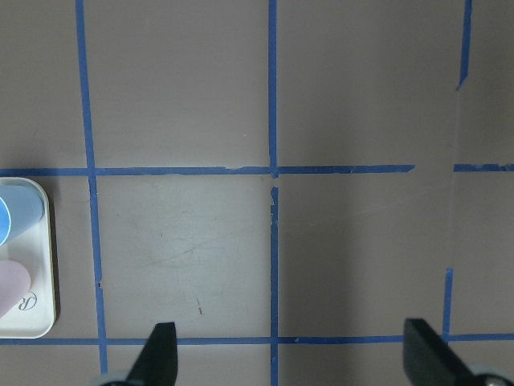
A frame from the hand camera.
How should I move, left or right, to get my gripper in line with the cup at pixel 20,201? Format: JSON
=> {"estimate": "left"}
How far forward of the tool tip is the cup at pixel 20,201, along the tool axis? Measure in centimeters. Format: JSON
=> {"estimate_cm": 28.8}
